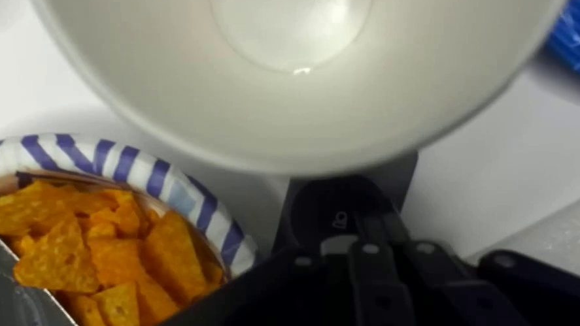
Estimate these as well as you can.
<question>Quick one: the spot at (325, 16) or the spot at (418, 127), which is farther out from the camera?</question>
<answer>the spot at (325, 16)</answer>
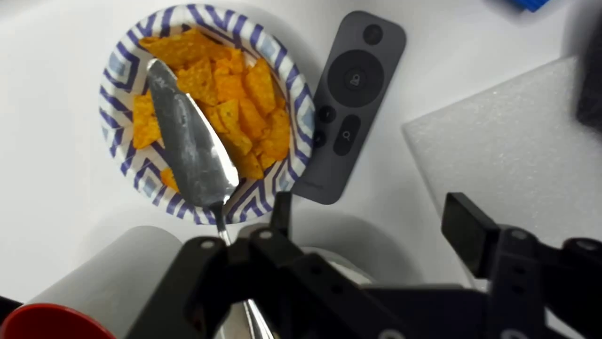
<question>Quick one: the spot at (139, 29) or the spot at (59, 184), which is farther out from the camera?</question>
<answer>the spot at (59, 184)</answer>
